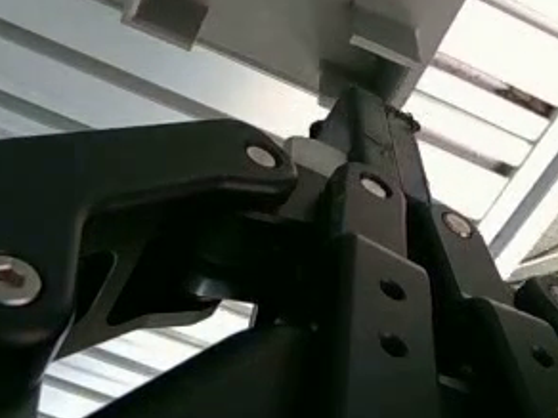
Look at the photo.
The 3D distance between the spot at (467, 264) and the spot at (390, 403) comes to 4.6 centimetres.
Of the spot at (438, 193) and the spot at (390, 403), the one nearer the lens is the spot at (390, 403).
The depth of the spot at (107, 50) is 38.1 centimetres.
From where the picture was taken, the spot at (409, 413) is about 7.5 centimetres away.
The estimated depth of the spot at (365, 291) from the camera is 9.0 centimetres.
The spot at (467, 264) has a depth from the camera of 11.6 centimetres.
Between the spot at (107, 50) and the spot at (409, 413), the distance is 33.7 centimetres.
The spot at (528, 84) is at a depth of 37.2 centimetres.
